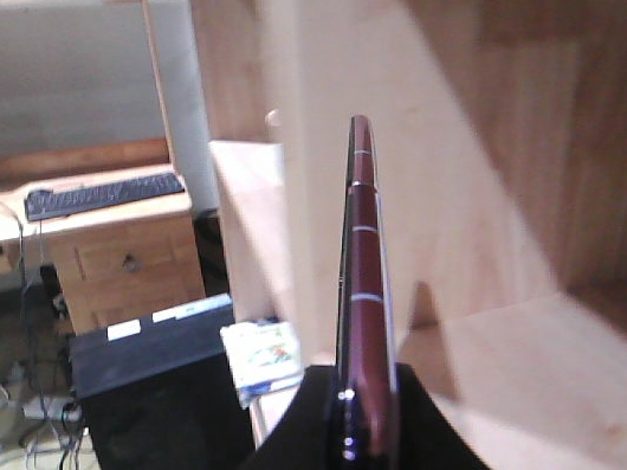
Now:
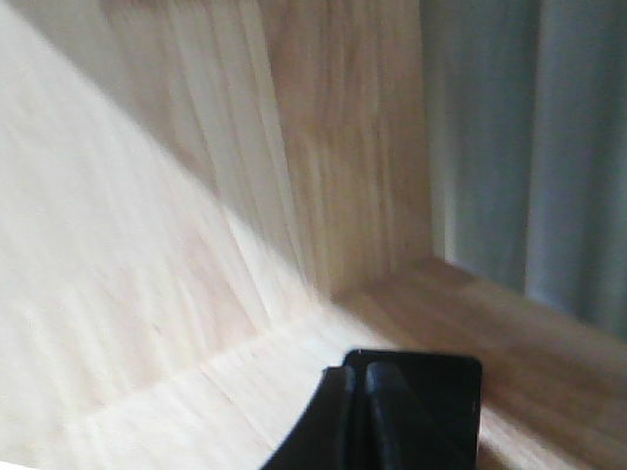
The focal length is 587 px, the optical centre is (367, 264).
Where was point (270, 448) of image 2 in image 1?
[521, 389]
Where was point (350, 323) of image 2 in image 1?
[585, 311]
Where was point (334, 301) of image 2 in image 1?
[569, 289]
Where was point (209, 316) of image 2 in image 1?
[477, 282]
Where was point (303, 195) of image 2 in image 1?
[568, 199]
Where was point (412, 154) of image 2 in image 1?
out of view
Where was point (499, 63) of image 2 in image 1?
out of view
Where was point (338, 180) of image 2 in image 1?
[599, 191]
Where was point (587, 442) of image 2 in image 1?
out of view
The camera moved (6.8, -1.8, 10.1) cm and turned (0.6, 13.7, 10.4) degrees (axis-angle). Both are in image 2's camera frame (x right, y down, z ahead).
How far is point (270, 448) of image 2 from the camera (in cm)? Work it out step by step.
Match in image 1: (521, 389)
Lens distortion: small
With the camera's turn undone = (521, 389) rotated by (-0.6, -13.7, -10.4) degrees = (398, 374)
Shift in x = 398 − 270 = 128 px
Pixels from centre = 398 − 367 = 31 px
Depth = (focal length × move right − pixels from centre × move ahead) / shift = (587 × 6.8 − 31 × 10.1) / 128 = (3991.6 − 313.1) / 128 = 3678.5 / 128 = 28.7 cm
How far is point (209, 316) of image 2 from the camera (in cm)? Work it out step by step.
Match in image 1: (477, 282)
Lens distortion: small
With the camera's turn undone = (477, 282) rotated by (-0.6, -13.7, -10.4) degrees = (338, 281)
Shift in x = 338 − 209 = 129 px
Pixels from centre = 338 − 367 = -29 px
Depth = (focal length × move right − pixels from centre × move ahead) / shift = (587 × 6.8 − (-29) × 10.1) / 129 = (3991.6 − (-292.9)) / 129 = 4284.5 / 129 = 33.2 cm
